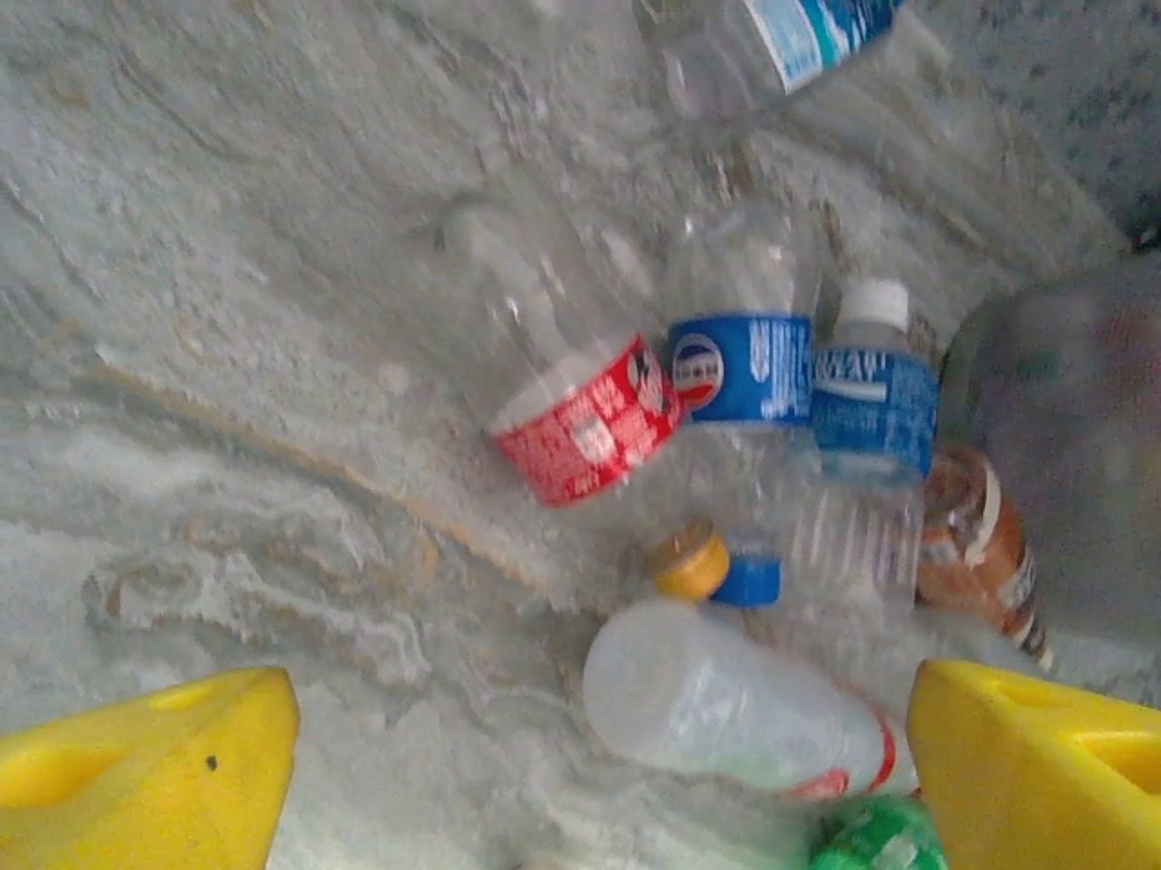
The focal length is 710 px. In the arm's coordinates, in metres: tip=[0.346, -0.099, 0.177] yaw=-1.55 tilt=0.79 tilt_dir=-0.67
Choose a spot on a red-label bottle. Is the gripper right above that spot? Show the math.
Red-label bottle: at (581, 408)
Spot straight below the gripper: (326, 603)
Gap right in the picture ≈ 0.059 m
Gap up in the picture ≈ 0.060 m
Picture right, in the arm's axes = (cos(yaw), sin(yaw)) = (cos(-1.55), sin(-1.55)) = (0.021, -1.000)
Picture up, in the arm's axes = (-sin(yaw), cos(yaw)) = (1.000, 0.021)
Move = gap right × picture right + gap up × picture up = 0.059 × (0.021, -1.000) + 0.060 × (1.000, 0.021) = (0.061, -0.058) m
Goal = tip + move = (0.346, -0.099) + (0.061, -0.058) = (0.407, -0.157) m
Length of the move = √(0.061² + (-0.058)²) = 0.084 m
Lined up (within 0.02 m)? 0.084 ≥ 0.02, so no
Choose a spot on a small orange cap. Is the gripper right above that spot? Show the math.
Small orange cap: at (690, 562)
Spot straight below the gripper: (326, 603)
Gap right in the picture ≈ 0.113 m
Gap up in the picture ≈ 0.012 m
Picture right, in the arm's axes = (cos(yaw), sin(yaw)) = (cos(-1.55), sin(-1.55)) = (0.021, -1.000)
Picture up, in the arm's axes = (-sin(yaw), cos(yaw)) = (1.000, 0.021)
Move = gap right × picture right + gap up × picture up = 0.113 × (0.021, -1.000) + 0.012 × (1.000, 0.021) = (0.014, -0.113) m
Goal = tip + move = (0.346, -0.099) + (0.014, -0.113) = (0.360, -0.212) m
Length of the move = √(0.014² + (-0.113)²) = 0.114 m
Lined up (within 0.02 m)? 0.114 ≥ 0.02, so no
